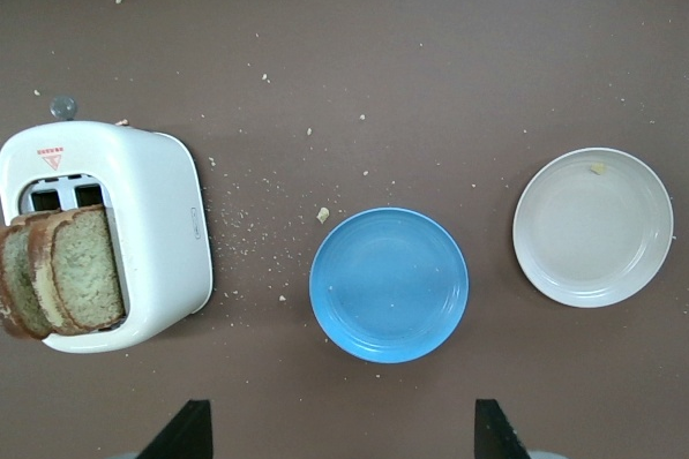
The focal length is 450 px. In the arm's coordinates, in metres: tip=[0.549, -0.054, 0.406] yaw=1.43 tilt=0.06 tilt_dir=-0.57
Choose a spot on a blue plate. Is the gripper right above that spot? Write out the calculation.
Blue plate: pixel (390, 284)
Spot straight below the gripper: (373, 244)
Gap right in the picture ~ 0.021 m
Gap up in the picture ~ -0.053 m
Picture right, in the arm's axes = (cos(yaw), sin(yaw)) = (cos(1.43), sin(1.43)) = (0.140, 0.990)
Picture up, in the arm's axes = (-sin(yaw), cos(yaw)) = (-0.990, 0.140)
Move = gap right * picture right + gap up * picture up = 0.021 * (0.140, 0.990) + (-0.053) * (-0.990, 0.140) = (0.055, 0.013) m
New position = tip + move = (0.549, -0.054) + (0.055, 0.013) = (0.604, -0.041) m
Length of the move = sqrt(0.055**2 + 0.013**2) = 0.057 m
Lined up (within 0.02 m)? 0.057 >= 0.02, so no
